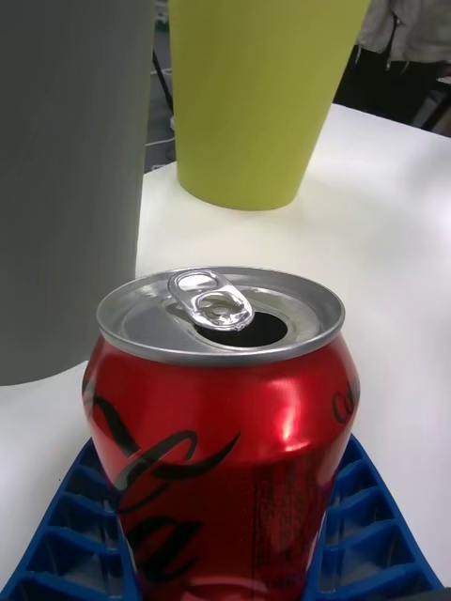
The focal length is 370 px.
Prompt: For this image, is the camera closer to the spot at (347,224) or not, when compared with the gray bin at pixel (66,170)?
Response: No.

